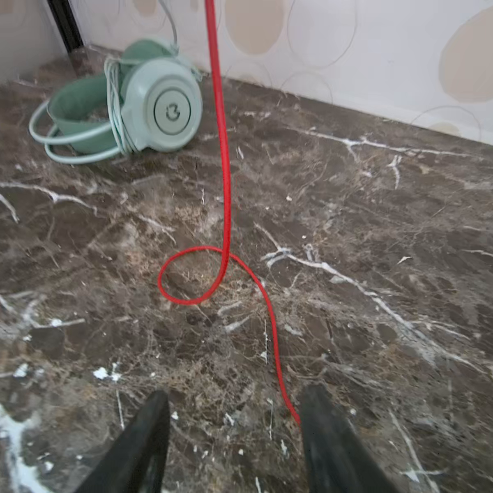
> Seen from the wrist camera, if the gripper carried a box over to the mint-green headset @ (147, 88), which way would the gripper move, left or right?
Left.
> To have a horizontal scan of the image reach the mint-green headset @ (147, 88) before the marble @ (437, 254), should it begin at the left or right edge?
Left.
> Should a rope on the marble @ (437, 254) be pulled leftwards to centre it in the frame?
Yes.
